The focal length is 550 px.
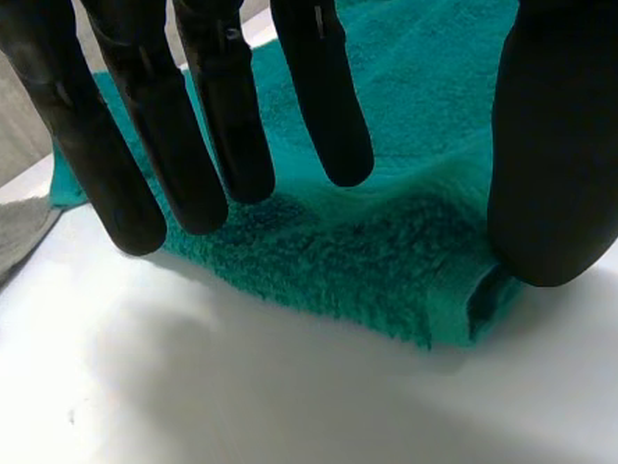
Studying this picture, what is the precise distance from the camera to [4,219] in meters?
0.34

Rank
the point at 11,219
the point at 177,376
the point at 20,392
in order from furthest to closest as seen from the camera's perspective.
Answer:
the point at 11,219, the point at 20,392, the point at 177,376

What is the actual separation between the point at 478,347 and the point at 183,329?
0.09 meters

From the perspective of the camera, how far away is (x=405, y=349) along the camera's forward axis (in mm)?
121

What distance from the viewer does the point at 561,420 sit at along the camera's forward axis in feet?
0.31

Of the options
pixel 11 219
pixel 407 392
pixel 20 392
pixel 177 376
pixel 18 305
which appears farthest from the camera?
pixel 11 219

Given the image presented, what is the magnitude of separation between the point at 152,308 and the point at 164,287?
1.1 cm

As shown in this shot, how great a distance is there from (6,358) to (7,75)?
0.49 metres

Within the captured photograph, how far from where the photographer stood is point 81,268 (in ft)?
0.81

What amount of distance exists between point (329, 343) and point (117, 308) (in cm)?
9.9

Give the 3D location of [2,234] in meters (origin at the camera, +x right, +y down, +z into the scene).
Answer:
(-0.188, 0.002, 0.330)

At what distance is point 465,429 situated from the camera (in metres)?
0.10

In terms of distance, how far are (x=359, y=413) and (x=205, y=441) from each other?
0.04m

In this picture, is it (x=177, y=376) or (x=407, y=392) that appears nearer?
(x=407, y=392)

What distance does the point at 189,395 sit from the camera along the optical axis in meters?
0.14

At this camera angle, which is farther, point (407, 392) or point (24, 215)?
point (24, 215)

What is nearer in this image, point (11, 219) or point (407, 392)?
point (407, 392)

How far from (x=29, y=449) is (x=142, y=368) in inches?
1.49

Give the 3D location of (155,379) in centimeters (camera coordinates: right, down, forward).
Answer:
(-4.3, 4.2, 15.1)

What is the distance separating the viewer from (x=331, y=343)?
5.21 inches

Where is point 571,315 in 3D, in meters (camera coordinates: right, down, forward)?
(0.054, 0.017, 0.113)

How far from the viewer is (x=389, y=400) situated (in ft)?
0.37

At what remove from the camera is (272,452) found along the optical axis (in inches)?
4.43
